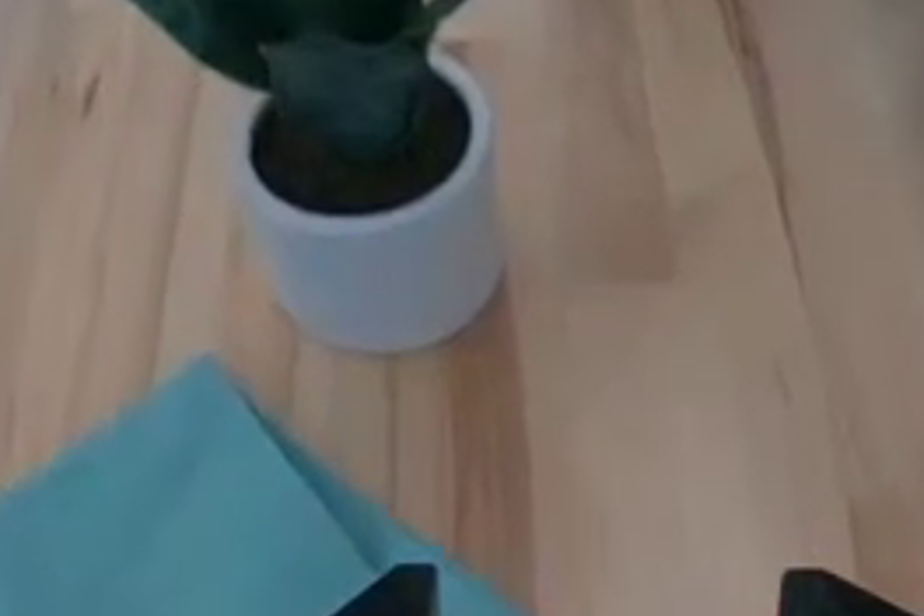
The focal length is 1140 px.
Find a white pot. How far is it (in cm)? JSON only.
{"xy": [386, 278], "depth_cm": 40.5}
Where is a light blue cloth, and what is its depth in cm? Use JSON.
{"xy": [176, 547], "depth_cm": 39.1}
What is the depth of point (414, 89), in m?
0.36
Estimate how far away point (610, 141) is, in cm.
49.8
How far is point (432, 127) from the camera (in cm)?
40.7
